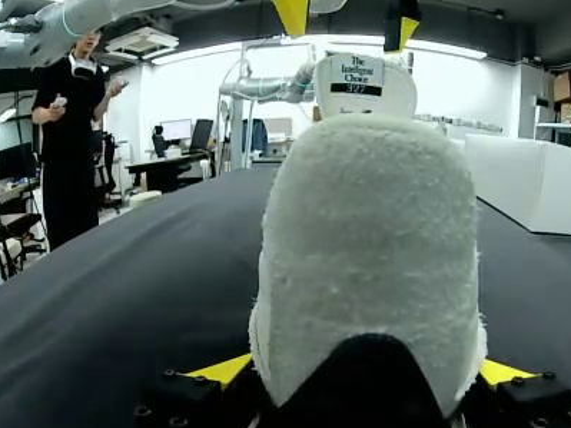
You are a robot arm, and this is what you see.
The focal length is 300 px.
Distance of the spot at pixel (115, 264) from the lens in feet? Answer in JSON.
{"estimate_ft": 0.9}

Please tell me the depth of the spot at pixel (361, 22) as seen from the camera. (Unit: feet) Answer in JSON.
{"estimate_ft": 13.0}

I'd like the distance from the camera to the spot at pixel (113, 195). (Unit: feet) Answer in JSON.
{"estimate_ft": 14.6}

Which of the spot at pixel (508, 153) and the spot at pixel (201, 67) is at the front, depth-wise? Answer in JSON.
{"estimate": "spot at pixel (508, 153)"}

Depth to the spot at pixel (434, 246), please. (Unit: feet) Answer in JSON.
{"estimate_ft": 0.2}

